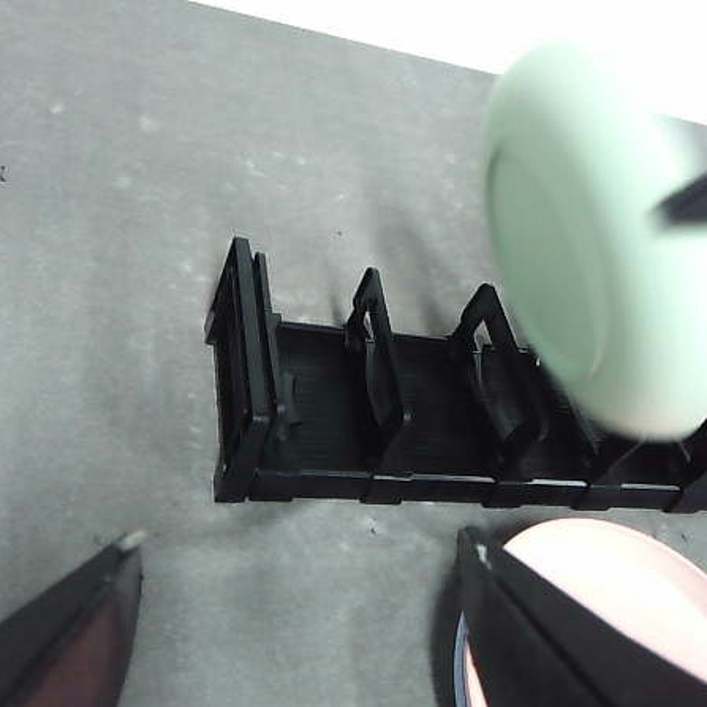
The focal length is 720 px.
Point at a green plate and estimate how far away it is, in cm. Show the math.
Location: (597, 238)
Opposite edges: (542, 45), (673, 438)
Size in pixels = sqrt((673 - 542)**2 + (438 - 45)**2) = 414 px
Actual size ~ 16.9 cm
Distance from the camera = focal length * actual size / size in pixels = 720 * 16.9 / 414 = 29.4 cm
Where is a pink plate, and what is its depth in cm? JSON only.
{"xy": [646, 608], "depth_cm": 40.7}
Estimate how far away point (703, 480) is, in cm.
44.5
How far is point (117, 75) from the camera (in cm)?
57.0
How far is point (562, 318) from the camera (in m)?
0.32
